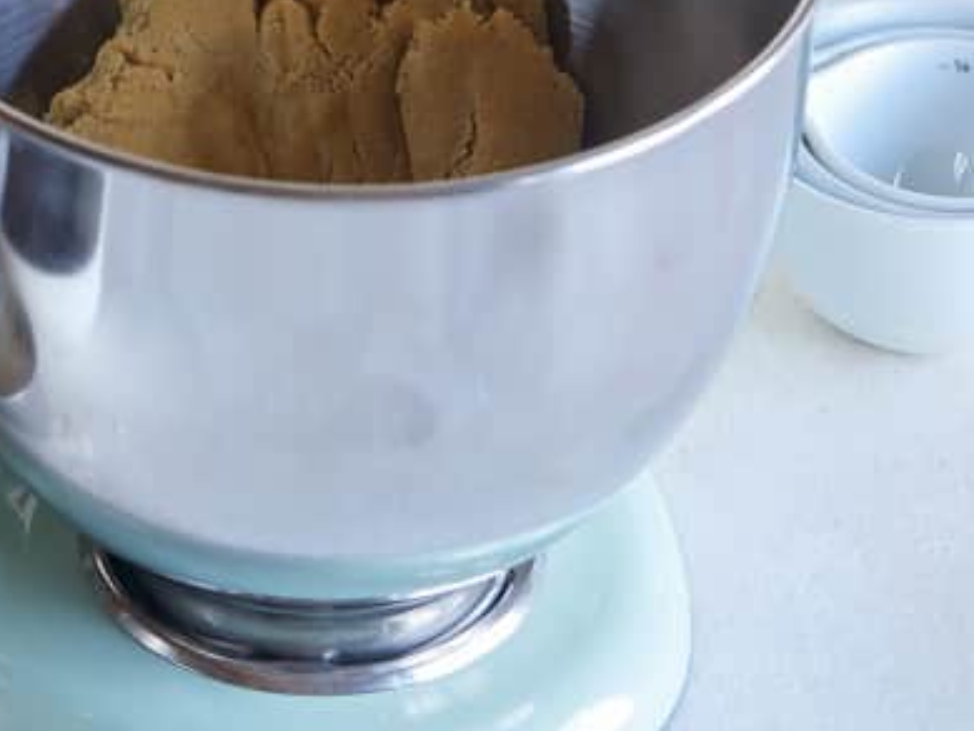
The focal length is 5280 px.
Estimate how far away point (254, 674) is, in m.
1.18
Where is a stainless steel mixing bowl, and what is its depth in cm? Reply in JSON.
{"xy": [316, 294], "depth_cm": 106.6}
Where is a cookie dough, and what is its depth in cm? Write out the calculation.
Location: (329, 56)
Opposite edges: (73, 81), (574, 81)
Span in the image = 574 - 73 = 501 px
True span ~ 11.8 cm
Depth = focal length * true span / span in the image = 5280 * 11.8 / 501 = 124.4 cm
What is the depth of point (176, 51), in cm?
124.1
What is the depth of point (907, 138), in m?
1.34
